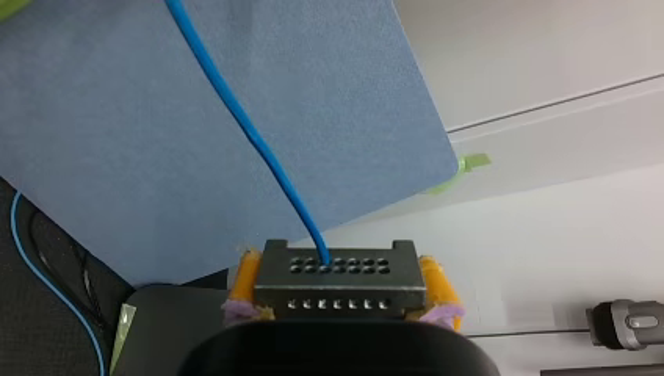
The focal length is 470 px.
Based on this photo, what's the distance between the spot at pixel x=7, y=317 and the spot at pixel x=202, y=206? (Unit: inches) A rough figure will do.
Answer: The direct distance between the spot at pixel x=7, y=317 and the spot at pixel x=202, y=206 works out to 13 inches.
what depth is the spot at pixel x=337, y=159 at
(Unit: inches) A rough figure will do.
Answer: Relative to the camera, the spot at pixel x=337, y=159 sits at a depth of 29 inches.
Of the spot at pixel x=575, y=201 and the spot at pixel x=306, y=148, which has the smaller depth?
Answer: Of the spot at pixel x=575, y=201 and the spot at pixel x=306, y=148, the camera is closer to the spot at pixel x=306, y=148.
